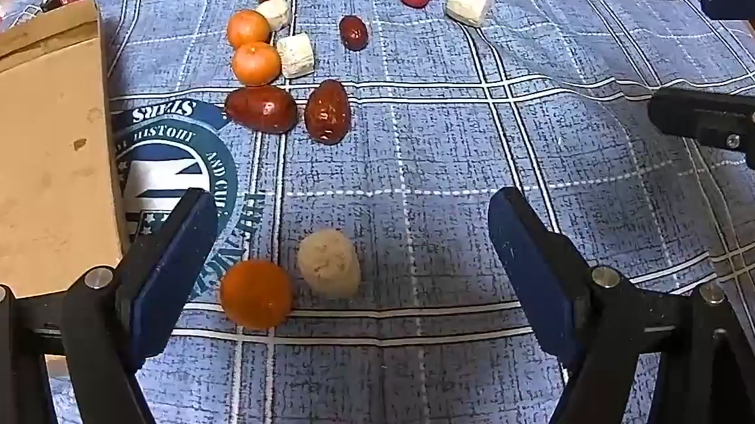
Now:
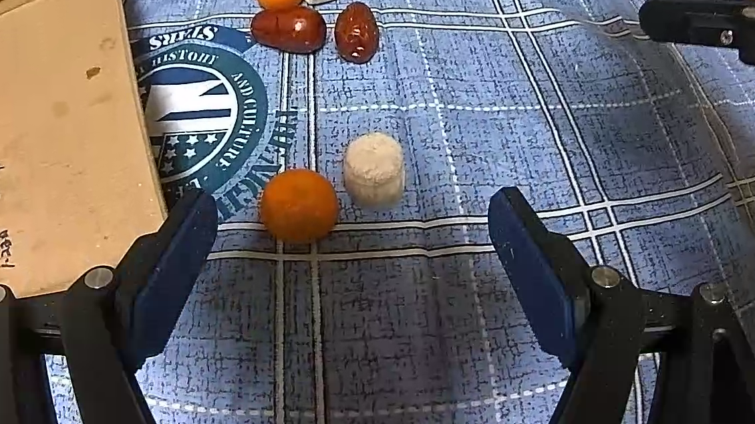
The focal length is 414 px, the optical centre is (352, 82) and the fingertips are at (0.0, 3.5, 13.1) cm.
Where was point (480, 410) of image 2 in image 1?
out of view
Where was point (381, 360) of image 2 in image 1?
out of view
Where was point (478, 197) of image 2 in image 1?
[435, 289]
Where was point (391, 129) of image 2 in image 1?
[353, 216]
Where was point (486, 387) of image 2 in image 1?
out of view
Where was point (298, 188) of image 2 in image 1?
[253, 280]
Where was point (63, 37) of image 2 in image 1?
[53, 104]
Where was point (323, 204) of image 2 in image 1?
[276, 294]
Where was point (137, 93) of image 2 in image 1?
[115, 170]
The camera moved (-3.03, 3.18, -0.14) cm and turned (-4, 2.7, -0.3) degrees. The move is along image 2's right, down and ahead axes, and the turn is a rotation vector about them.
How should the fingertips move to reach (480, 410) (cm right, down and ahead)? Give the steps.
Same point in image 1: out of view, so can't triangulate
Depth by eye: about 11.7 cm
Right of the camera: about 5.0 cm
Down from the camera: about 12.8 cm
From the fingertips = (right, down, depth) - fingertips = (5.0, 12.8, 11.7) - (0.0, 3.5, 13.1) = (5.0, 9.3, -1.4) cm
Is that point where the fingertips would close? no
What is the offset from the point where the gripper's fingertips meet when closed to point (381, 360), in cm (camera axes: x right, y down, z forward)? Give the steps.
Same point in image 1: out of view, so can't triangulate
Depth by eye: about 13.6 cm
Right of the camera: about 1.1 cm
Down from the camera: about 11.0 cm
From the fingertips = (right, down, depth) - fingertips = (1.1, 11.0, 13.6) - (0.0, 3.5, 13.1) = (1.1, 7.5, 0.5) cm
Is that point where the fingertips would close? no
